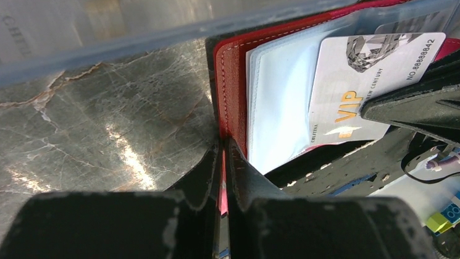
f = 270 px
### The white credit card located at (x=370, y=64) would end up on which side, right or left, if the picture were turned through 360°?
right

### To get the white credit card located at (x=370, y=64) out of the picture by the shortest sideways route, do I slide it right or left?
right

